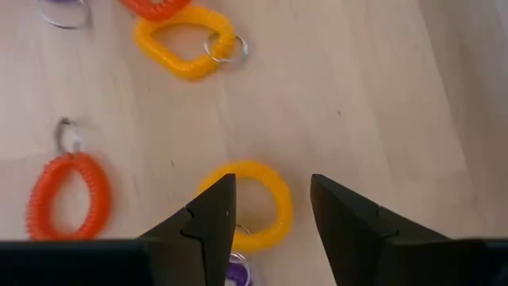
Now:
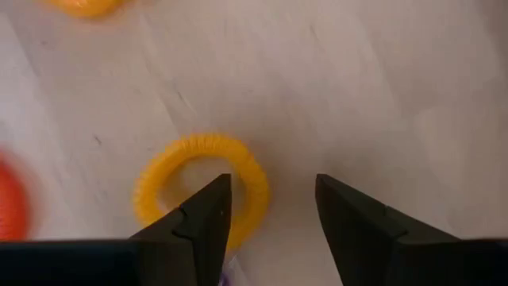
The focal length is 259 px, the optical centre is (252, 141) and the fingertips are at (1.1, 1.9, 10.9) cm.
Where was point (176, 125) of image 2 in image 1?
[230, 158]
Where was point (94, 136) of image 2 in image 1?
[170, 160]
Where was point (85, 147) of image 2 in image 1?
[161, 165]
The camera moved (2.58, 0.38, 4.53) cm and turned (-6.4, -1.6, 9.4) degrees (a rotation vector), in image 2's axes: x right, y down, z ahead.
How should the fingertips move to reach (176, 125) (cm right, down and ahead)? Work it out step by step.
Same point in image 1: (230, 158)
Lens distortion: small
Corrected for the turn = (230, 158) rotated by (6.4, 1.6, -9.4) degrees = (238, 132)
Disparity in x = 238 - 176 = 62 px
Pixels from centre = 238 - 252 = -14 px
Depth = (focal length * move right - pixels from centre * move ahead) / disparity = (259 * 2.58 - (-14) * 4.53) / 62 = (668.22 - (-63.42)) / 62 = 731.64 / 62 = 11.8 cm
Right of the camera = (x - centre x) * depth / focal length = (176 - 252) * 11.8 / 259 = -3.5 cm
Down from the camera = (y - centre y) * depth / focal length = (125 - 141) * 11.8 / 259 = -0.7 cm
Offset = (right, down, depth) - fingertips = (-3.5, -0.7, 11.8) - (1.1, 1.9, 10.9) = (-4.6, -2.6, 0.9) cm
Between the fingers? no
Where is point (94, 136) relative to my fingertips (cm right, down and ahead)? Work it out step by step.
Same point in image 1: (170, 160)
Lens distortion: small
Corrected for the turn = (170, 160) rotated by (6.4, 1.6, -9.4) degrees = (180, 144)
Disparity in x = 180 - 94 = 86 px
Pixels from centre = 180 - 252 = -72 px
Depth = (focal length * move right - pixels from centre * move ahead) / disparity = (259 * 2.58 - (-72) * 4.53) / 86 = (668.22 - (-326.16)) / 86 = 994.38 / 86 = 11.6 cm
Right of the camera = (x - centre x) * depth / focal length = (94 - 252) * 11.6 / 259 = -7.1 cm
Down from the camera = (y - centre y) * depth / focal length = (136 - 141) * 11.6 / 259 = -0.2 cm
Offset = (right, down, depth) - fingertips = (-7.1, -0.2, 11.6) - (1.1, 1.9, 10.9) = (-8.2, -2.1, 0.7) cm
Between the fingers? no
